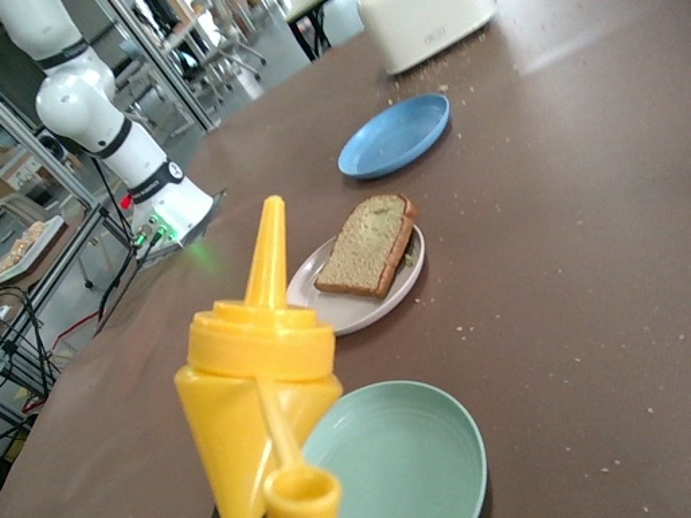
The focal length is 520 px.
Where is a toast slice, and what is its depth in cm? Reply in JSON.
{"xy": [370, 245], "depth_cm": 64.4}
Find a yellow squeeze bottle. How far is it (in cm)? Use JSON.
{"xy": [253, 339], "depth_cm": 13.2}
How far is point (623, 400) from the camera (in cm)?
37.4
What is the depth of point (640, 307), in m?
0.414
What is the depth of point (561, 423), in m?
0.390
